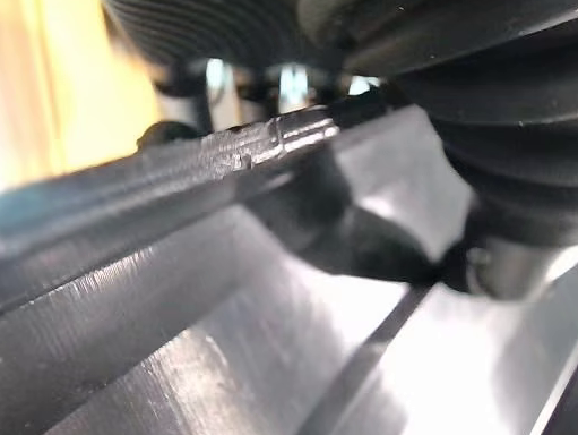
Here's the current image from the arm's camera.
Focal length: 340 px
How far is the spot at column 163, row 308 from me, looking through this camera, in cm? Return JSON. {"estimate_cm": 6.0}
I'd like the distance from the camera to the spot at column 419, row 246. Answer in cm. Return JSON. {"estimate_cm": 10.1}
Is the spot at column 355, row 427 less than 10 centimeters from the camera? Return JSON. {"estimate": true}
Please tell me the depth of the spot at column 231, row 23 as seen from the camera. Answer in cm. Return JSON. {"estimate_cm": 6.4}
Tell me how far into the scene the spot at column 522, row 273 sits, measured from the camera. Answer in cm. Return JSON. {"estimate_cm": 7.3}
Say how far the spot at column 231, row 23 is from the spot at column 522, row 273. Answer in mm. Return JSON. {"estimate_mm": 76}
